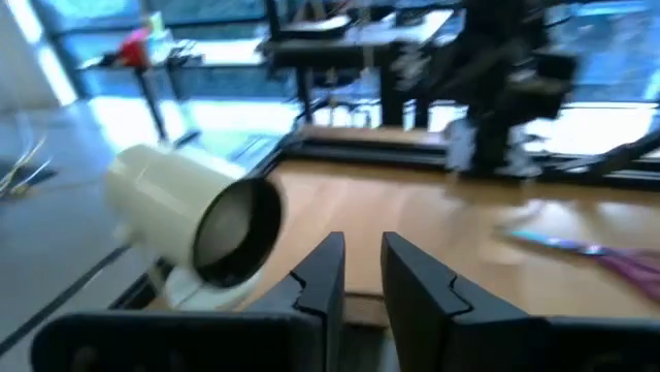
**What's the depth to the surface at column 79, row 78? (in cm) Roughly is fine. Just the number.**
407

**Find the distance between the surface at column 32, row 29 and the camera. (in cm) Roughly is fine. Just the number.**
374

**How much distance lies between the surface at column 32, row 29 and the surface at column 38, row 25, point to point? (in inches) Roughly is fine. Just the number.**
3

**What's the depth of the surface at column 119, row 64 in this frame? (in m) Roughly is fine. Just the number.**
2.23

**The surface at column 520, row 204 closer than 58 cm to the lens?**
yes

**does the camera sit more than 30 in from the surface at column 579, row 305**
no

